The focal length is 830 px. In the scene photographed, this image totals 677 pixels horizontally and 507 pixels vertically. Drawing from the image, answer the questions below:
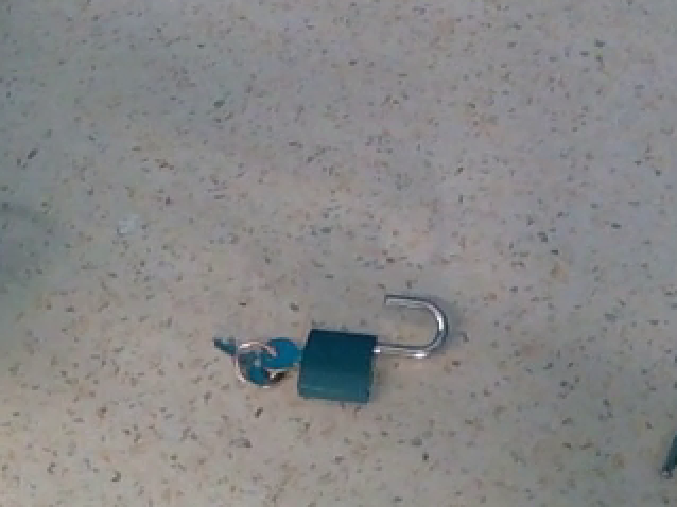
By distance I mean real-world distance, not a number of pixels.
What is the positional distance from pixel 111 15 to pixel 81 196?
109mm

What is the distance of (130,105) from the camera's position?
14.84 inches

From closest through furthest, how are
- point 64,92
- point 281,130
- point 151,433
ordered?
point 151,433 → point 281,130 → point 64,92

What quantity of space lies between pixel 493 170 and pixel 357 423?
0.118 m

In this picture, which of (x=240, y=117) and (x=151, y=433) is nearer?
(x=151, y=433)

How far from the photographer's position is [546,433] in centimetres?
27.9

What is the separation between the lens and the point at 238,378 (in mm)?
301

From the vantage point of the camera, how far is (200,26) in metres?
0.399

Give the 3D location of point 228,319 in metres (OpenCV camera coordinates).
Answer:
(-0.041, 0.024, 0.315)

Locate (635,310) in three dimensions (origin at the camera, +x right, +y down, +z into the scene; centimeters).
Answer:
(10.7, 2.0, 29.8)

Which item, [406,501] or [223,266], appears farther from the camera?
[223,266]

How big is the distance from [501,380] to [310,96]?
0.505 feet

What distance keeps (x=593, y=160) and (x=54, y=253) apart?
222mm

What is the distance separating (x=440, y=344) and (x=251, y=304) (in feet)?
0.242

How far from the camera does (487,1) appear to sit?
1.267 feet

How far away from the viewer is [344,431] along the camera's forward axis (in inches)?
11.31

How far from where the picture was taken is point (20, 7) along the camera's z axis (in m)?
0.421

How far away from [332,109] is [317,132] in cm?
1.4

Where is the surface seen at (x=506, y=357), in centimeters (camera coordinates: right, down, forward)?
(5.9, 3.7, 29.4)

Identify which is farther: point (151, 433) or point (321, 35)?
point (321, 35)

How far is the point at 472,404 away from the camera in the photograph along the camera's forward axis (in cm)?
28.7

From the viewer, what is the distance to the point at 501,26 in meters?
0.377

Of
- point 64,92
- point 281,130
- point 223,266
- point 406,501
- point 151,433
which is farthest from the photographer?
point 64,92
